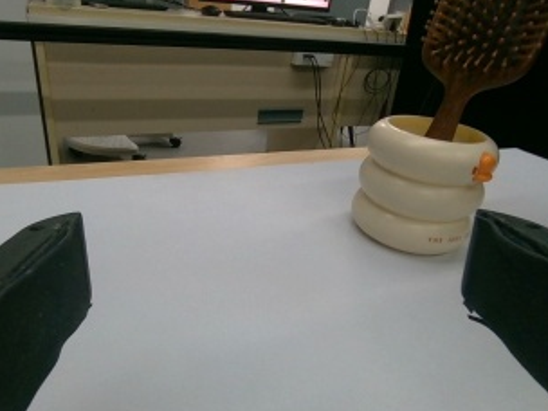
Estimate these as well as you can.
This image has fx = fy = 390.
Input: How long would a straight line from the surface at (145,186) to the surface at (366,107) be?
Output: 1552 millimetres.
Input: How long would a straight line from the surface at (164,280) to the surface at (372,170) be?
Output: 194 millimetres.
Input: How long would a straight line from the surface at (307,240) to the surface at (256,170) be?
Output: 158 millimetres.
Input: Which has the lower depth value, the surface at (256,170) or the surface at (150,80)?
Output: The surface at (256,170).
